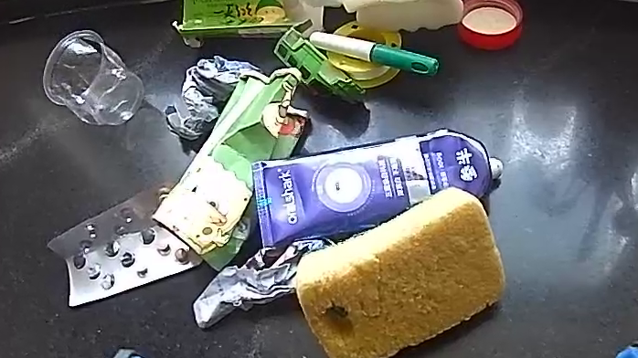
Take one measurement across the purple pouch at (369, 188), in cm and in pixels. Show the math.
True span ≈ 14.8 cm
Edge pixels: (255, 209), (497, 166)
Span in pixels = √((497 − 255)² + (209 − 166)²) = 246 px
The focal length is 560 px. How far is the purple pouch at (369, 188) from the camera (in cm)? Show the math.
Distance = focal length × true span ÷ span in pixels = 560 × 14.8 ÷ 246 = 33.7 cm
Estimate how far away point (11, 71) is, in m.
0.502
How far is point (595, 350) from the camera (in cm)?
29.2
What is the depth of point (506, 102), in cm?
38.7
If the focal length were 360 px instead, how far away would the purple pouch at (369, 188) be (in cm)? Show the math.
Distance = focal length × true span ÷ span in pixels = 360 × 14.8 ÷ 246 = 21.7 cm
